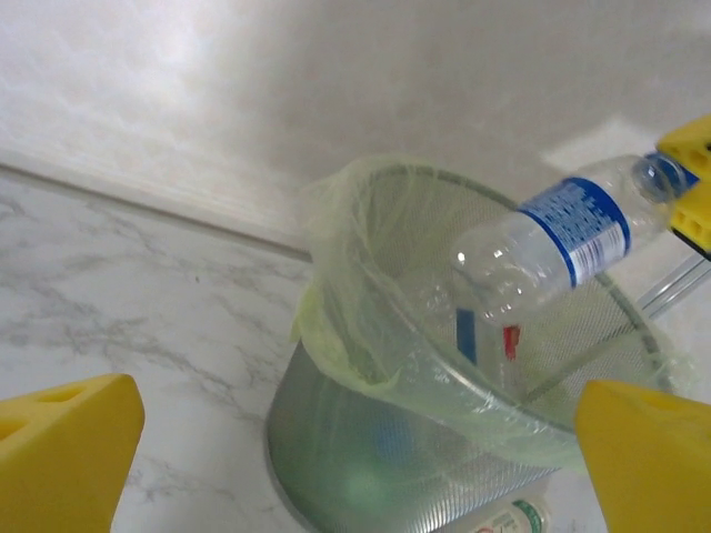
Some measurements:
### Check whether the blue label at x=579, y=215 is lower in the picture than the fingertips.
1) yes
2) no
2)

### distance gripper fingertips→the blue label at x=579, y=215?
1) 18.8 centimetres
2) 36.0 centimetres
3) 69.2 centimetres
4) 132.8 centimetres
1)

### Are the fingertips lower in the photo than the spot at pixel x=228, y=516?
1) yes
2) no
2)

